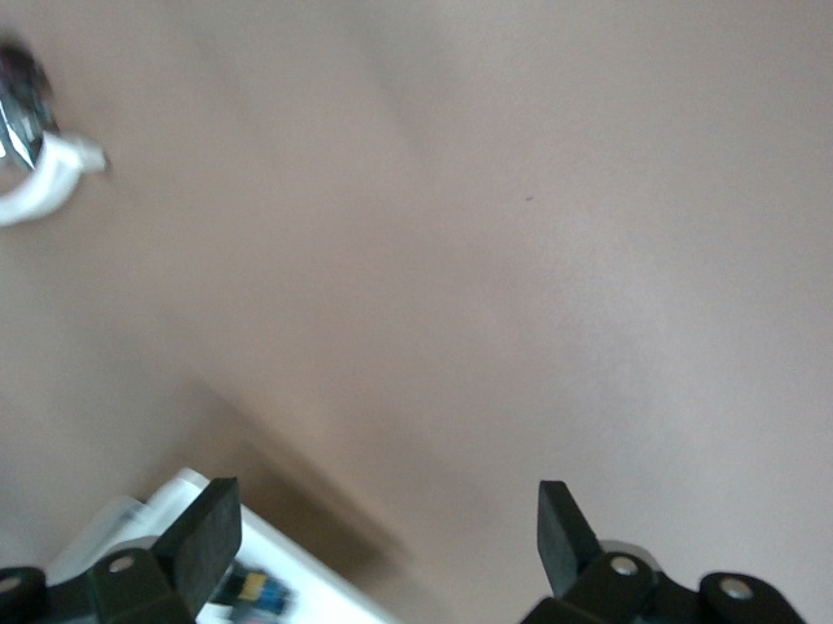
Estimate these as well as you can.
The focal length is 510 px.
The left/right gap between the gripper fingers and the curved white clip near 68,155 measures 9.3 inches to the left.
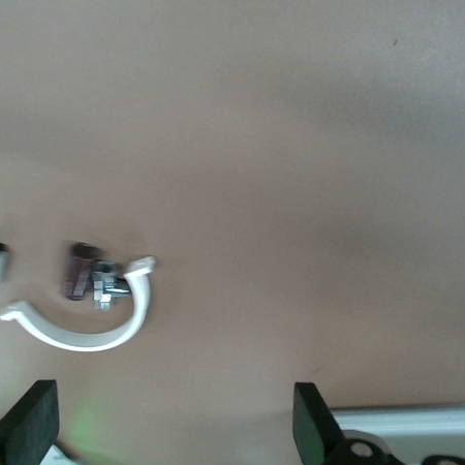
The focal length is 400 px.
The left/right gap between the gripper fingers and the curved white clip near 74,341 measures 5.8 inches to the left.
